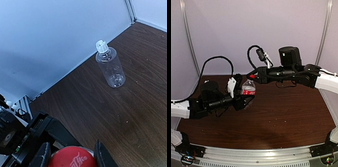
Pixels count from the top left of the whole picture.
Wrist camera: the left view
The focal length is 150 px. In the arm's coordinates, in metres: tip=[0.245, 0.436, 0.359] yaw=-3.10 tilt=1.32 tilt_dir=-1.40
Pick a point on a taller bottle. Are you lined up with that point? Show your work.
Taller bottle: pixel (112, 68)
Spot straight below the gripper: (72, 150)
Offset right in the image ≈ 0.027 m
Offset up in the image ≈ 0.317 m
Image right, in the arm's axes = (cos(yaw), sin(yaw)) = (cos(-3.10), sin(-3.10)) = (-0.999, -0.042)
Image up, in the arm's axes = (-sin(yaw), cos(yaw)) = (0.042, -0.999)
Move = offset right × image right + offset up × image up = 0.027 × (-0.999, -0.042) + 0.317 × (0.042, -0.999) = (-0.014, -0.318) m
Goal = tip + move = (0.245, 0.436) + (-0.014, -0.318) = (0.231, 0.118) m
Length of the move = √((-0.014)² + (-0.318)²) = 0.318 m
Lined up (within 0.02 m)? 0.318 ≥ 0.02, so no
